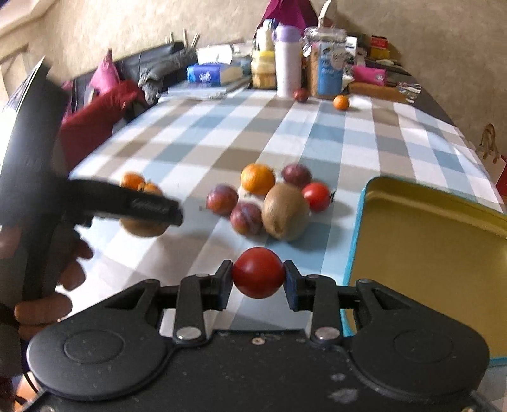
- In a pixel editor, which arrow, right or left, would you hold to drag a marker placed on the plum at [222, 199] over to the small red tomato at [317, 195]?
[A] left
[B] right
- B
- Once the picture is given a quarter turn to the right, is the plum at [222, 199] positioned lower or higher than the small red tomato at [317, 195]?
[A] higher
[B] lower
- A
